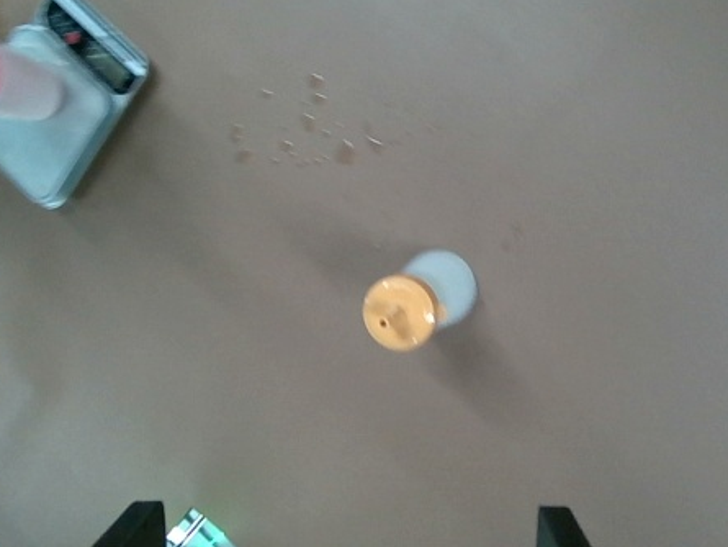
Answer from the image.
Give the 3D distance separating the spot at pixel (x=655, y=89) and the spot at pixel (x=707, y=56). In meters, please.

From the spot at pixel (x=655, y=89) to the spot at pixel (x=707, y=56) it is 0.047 m.

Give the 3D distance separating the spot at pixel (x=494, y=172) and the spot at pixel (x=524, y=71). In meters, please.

From the spot at pixel (x=494, y=172) to the spot at pixel (x=524, y=71) it is 0.093 m.

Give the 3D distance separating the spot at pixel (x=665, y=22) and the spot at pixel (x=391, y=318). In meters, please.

From the spot at pixel (x=665, y=22) to the spot at pixel (x=391, y=318) it is 0.347 m.

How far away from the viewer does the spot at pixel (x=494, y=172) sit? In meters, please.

The camera sees the spot at pixel (x=494, y=172) at a depth of 0.579 m.

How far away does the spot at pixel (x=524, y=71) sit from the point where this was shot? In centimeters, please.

The spot at pixel (x=524, y=71) sits 56.3 cm from the camera.

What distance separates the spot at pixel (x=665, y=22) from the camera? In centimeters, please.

Along the camera's viewing axis, the spot at pixel (x=665, y=22) is 52.2 cm out.

